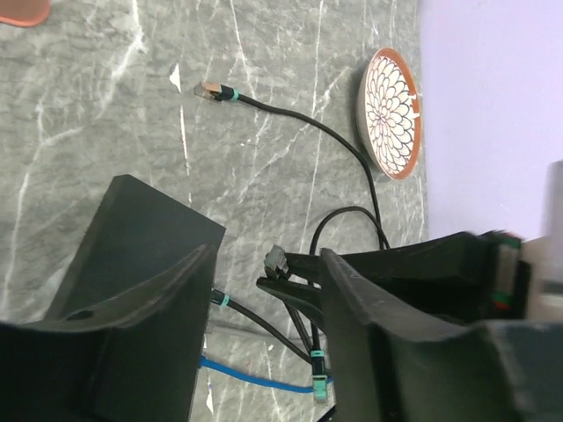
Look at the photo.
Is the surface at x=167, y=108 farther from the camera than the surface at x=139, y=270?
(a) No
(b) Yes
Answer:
(b)
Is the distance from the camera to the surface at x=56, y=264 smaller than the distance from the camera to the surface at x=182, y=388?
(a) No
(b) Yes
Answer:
(a)
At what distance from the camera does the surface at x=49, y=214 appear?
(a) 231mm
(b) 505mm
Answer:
(a)
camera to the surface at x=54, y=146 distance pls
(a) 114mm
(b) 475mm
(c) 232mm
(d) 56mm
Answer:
(c)
